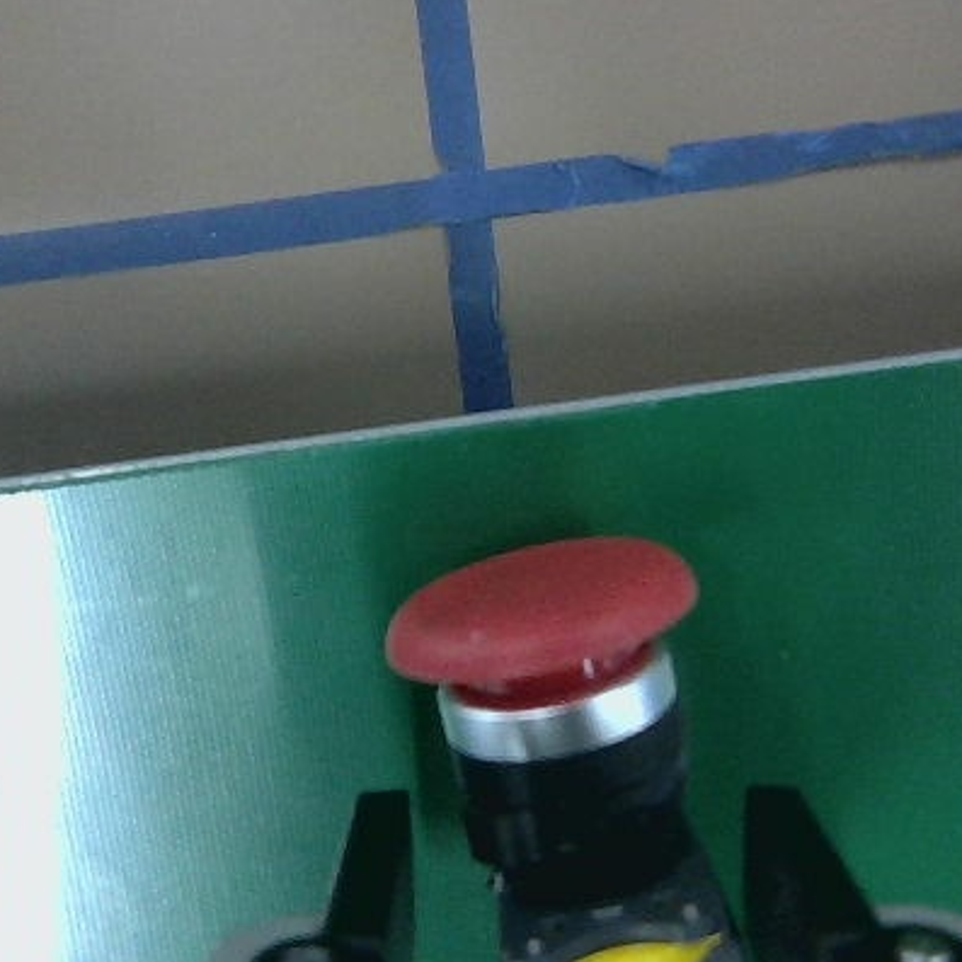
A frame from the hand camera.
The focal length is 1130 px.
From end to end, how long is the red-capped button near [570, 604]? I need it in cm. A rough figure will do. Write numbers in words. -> Four centimetres
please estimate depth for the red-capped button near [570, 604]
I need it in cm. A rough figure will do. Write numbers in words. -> Fourteen centimetres
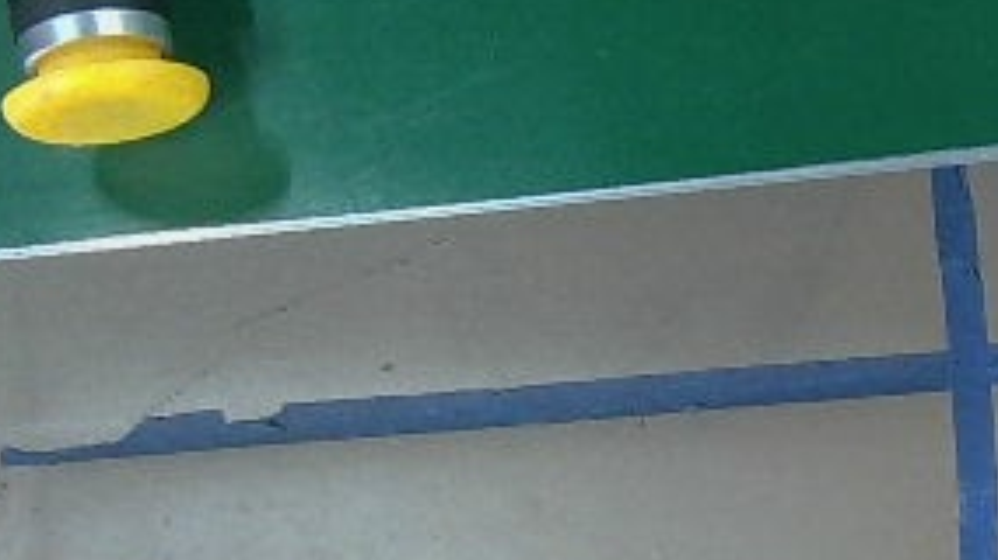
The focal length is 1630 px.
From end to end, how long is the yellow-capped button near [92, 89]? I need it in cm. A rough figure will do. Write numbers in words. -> Four centimetres
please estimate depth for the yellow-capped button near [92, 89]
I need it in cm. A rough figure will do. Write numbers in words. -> Thirty-one centimetres
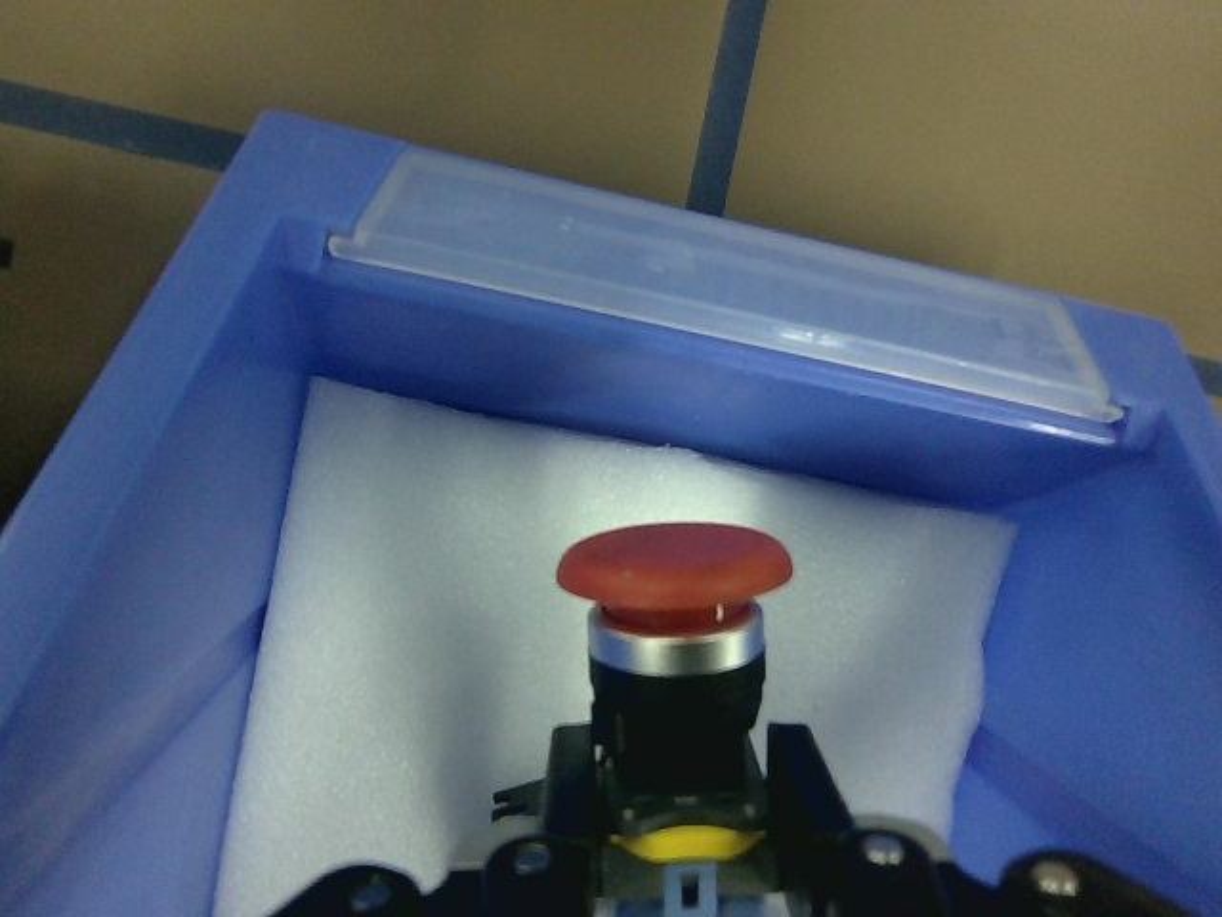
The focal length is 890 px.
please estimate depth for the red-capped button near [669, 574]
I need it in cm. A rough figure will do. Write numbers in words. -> Fourteen centimetres
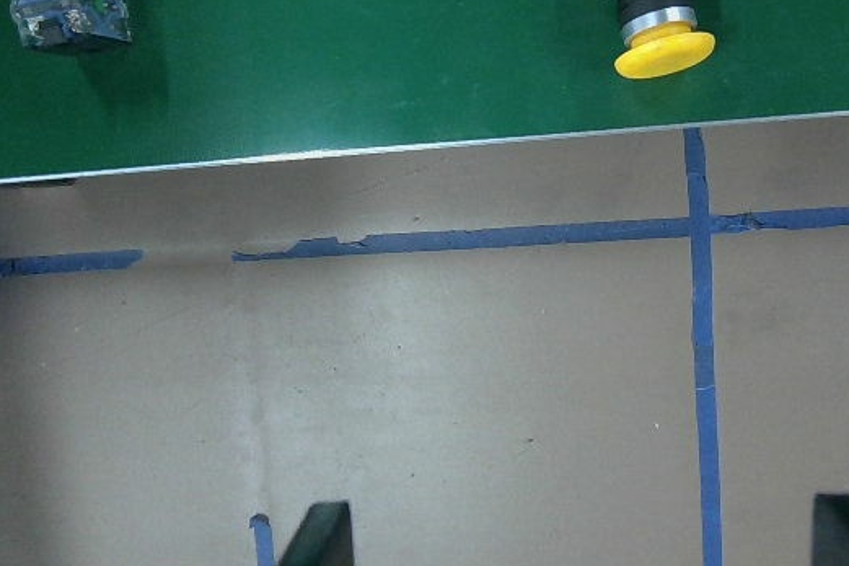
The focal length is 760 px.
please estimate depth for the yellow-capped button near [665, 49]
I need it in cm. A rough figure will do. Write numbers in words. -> Twenty-eight centimetres
